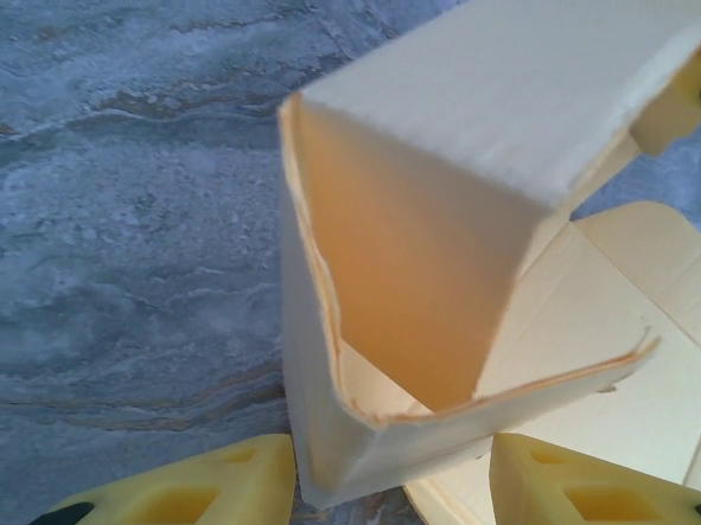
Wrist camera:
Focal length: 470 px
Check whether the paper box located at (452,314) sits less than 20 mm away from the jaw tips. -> no
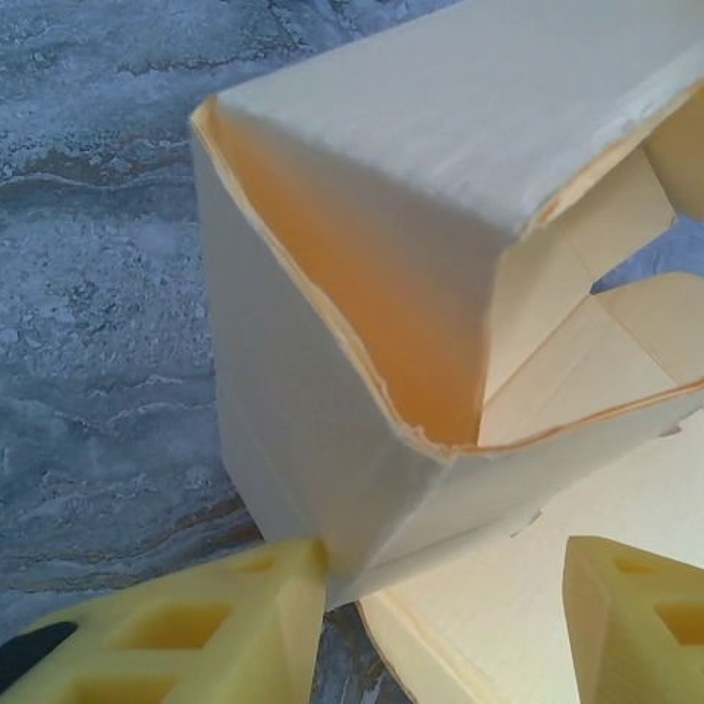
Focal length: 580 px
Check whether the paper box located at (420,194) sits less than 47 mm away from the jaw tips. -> no
